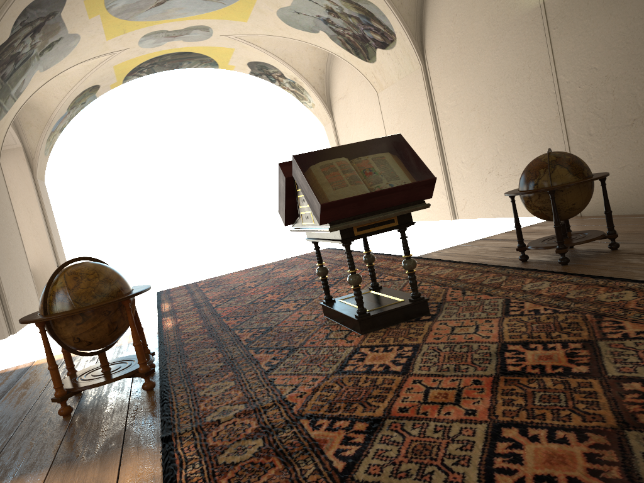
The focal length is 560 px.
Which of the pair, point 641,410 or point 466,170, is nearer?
point 641,410

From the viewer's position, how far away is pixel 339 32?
16.4 meters

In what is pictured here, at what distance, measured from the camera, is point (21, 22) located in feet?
39.1

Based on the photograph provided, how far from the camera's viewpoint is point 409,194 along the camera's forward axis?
5582mm

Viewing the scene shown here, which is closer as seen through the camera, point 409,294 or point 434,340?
point 434,340

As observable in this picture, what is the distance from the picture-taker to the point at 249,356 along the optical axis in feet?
19.2

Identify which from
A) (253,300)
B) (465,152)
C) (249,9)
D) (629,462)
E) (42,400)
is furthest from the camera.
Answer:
(249,9)

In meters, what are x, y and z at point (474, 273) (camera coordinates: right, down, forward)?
(2.04, 0.28, 7.46)

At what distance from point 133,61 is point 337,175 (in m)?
16.5

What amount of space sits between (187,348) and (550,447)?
16.4 ft

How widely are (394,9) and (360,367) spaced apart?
11.7 meters

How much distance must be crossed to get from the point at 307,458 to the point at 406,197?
305 centimetres

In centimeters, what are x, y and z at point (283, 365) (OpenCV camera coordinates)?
(-37, 107, 529)

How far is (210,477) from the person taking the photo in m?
3.35

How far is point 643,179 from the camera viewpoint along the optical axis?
9.12 metres

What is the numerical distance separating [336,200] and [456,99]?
31.7 ft

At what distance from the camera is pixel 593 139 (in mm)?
9911

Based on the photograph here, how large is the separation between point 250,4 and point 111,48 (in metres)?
4.61

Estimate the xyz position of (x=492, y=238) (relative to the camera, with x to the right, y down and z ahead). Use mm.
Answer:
(3181, -273, 10428)

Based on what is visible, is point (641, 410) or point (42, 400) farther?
point (42, 400)

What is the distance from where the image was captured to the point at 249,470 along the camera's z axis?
332 cm

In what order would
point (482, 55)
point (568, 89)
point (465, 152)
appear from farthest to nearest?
1. point (465, 152)
2. point (482, 55)
3. point (568, 89)

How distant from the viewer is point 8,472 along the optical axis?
13.9 feet
